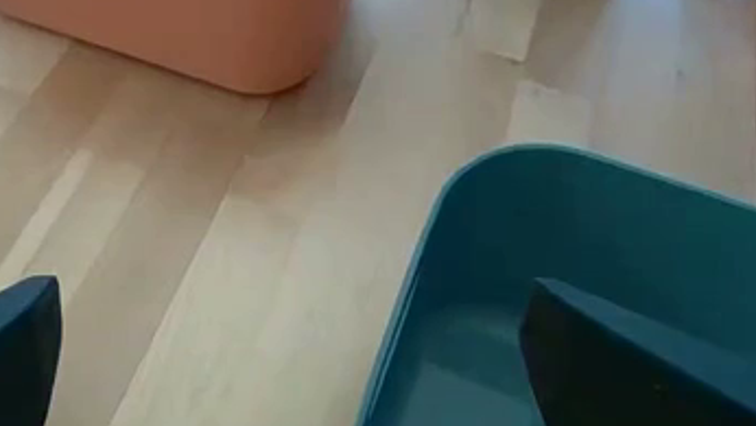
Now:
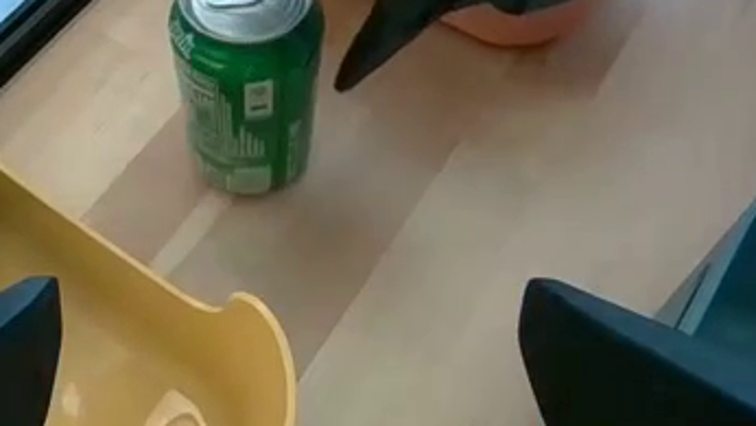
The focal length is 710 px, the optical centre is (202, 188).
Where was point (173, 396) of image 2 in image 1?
out of view
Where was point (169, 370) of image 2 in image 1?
out of view
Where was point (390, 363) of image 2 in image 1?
[183, 417]
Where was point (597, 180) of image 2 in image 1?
[353, 205]
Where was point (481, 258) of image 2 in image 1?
[258, 297]
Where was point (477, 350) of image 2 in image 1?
[263, 387]
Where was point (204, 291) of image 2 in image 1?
out of view
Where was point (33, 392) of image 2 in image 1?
on the gripper
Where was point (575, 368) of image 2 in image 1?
on the gripper
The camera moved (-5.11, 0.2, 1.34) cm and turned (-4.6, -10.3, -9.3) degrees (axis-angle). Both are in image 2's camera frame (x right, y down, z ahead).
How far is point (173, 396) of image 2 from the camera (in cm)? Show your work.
Same point in image 1: out of view, so can't triangulate
Estimated depth ~ 32.6 cm
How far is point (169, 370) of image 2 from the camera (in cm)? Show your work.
Same point in image 1: out of view, so can't triangulate
Estimated depth ~ 33.0 cm
